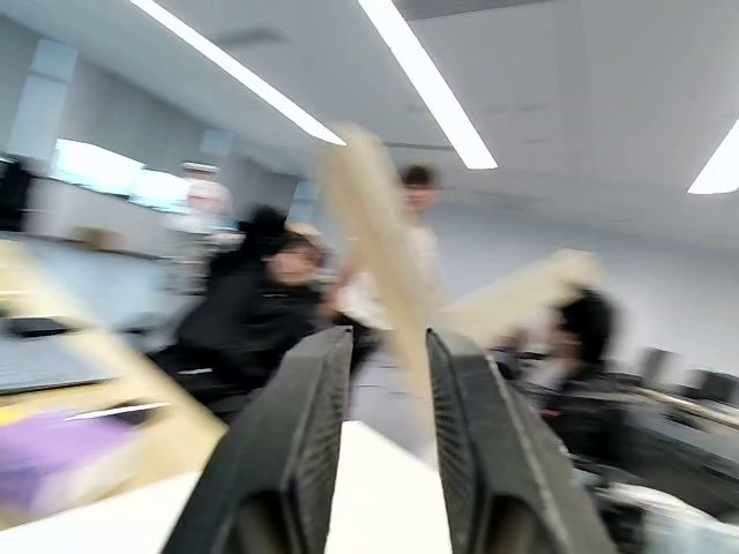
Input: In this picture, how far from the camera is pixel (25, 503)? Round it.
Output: 37 cm.
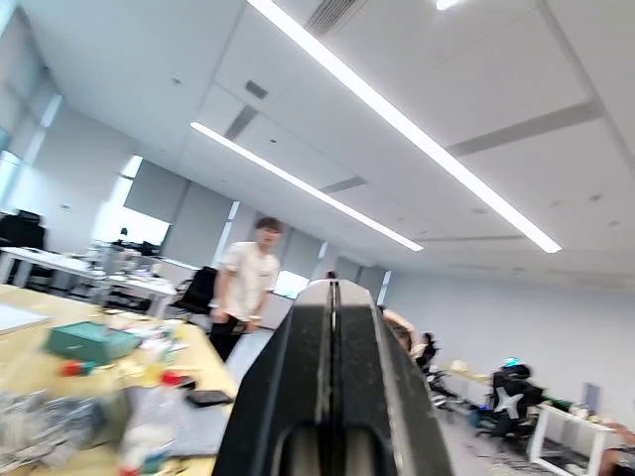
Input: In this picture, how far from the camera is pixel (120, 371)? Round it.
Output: 91 cm.
